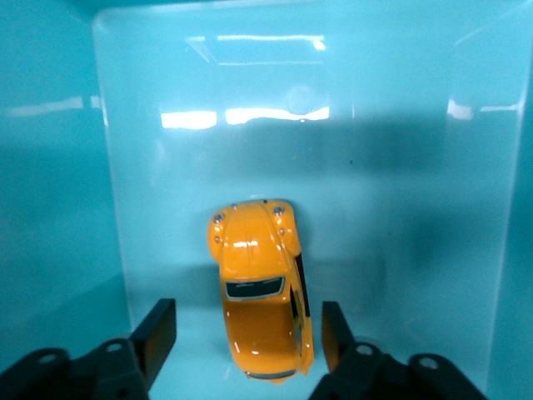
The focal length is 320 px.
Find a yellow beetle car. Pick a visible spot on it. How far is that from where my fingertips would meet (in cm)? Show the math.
Where the fingertips would meet: pixel (248, 325), depth ≈ 16.4 cm
Yellow beetle car: pixel (261, 288), depth ≈ 15.8 cm
Ahead = object depth − fingertip depth = 15.8 − 16.4 = -0.6 cm
Right of the fingertips ≈ 0.6 cm
Down from the fingertips ≈ -2.1 cm
Straight-line distance = √(ahead² + right² + down²) = √((-0.6)² + 0.6² + (-2.1)²) = 2.3 cm
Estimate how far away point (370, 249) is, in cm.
18.7
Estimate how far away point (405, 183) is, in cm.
17.7
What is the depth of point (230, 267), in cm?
16.4
